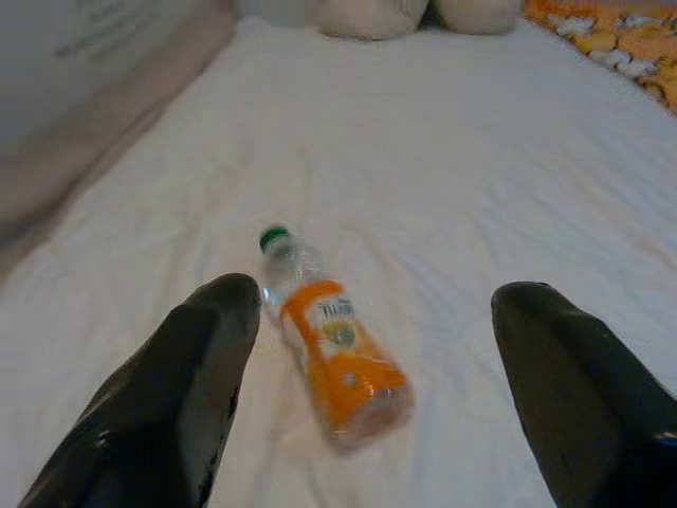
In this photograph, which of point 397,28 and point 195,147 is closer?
point 195,147

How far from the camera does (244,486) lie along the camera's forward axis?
27.0cm

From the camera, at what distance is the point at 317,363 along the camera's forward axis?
28.1cm

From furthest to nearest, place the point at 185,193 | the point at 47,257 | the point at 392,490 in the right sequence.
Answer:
the point at 185,193 > the point at 47,257 > the point at 392,490

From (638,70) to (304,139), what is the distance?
0.645 m

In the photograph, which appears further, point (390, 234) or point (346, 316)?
point (390, 234)

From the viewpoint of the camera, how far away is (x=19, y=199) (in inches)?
18.77

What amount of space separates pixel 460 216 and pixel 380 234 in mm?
95

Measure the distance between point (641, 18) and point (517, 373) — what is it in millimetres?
1280

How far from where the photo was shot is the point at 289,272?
34.4 cm

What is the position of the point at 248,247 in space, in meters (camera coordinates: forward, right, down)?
(0.440, -0.100, -0.008)

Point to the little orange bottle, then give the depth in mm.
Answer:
[330,357], 280 mm

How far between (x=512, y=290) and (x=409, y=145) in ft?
1.736

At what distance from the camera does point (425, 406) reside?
0.304 m

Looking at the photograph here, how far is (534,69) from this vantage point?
82.8 cm

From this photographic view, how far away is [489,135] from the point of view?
24.19 inches

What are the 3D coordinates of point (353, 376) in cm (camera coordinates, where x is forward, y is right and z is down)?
(26.8, 0.6, 7.6)

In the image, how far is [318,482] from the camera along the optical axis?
273 millimetres
